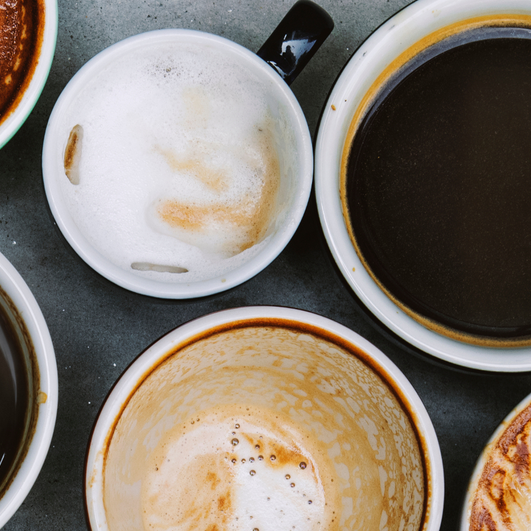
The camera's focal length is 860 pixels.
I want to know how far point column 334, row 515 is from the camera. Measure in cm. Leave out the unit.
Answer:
23.8
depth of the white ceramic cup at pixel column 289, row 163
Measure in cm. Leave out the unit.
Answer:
22.8
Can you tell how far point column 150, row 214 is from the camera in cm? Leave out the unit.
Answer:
23.9
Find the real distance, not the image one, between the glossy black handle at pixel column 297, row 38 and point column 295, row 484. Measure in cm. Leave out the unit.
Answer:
12.2
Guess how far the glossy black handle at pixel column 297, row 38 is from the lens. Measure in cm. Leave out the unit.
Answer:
22.3
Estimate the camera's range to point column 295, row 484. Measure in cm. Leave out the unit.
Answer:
24.2
